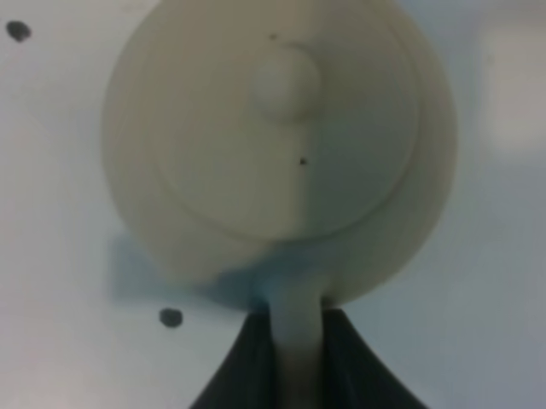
Camera-to-surface at (343, 309) range, in cm?

19.9 centimeters

distance camera the surface at (68, 255)
Answer in cm.

18.5 centimeters

the depth at the surface at (505, 194), in cm?

21.1 centimeters

how far away is the surface at (209, 373) from the camera in this shot
Answer in cm.

19.1 centimeters

What's the camera's distance to the surface at (201, 369), in cm?

19.1 centimeters

